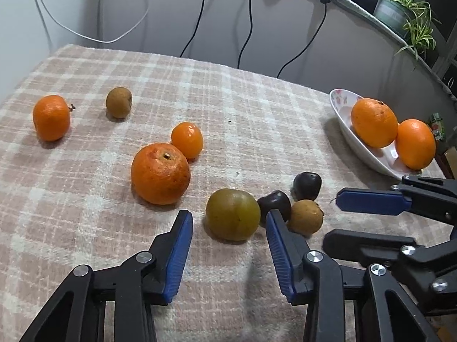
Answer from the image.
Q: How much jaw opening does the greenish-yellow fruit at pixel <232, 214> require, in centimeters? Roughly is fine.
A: approx. 3 centimeters
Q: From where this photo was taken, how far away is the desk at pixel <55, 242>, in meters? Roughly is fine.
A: approx. 0.09 meters
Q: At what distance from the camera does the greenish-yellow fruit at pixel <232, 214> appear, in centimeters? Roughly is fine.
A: approx. 12 centimeters
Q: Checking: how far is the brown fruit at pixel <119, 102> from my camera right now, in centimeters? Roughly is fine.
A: approx. 16 centimeters
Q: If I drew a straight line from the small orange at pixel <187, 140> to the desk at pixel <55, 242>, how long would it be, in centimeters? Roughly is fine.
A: approx. 12 centimeters
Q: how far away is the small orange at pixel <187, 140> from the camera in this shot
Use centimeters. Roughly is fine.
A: approx. 16 centimeters
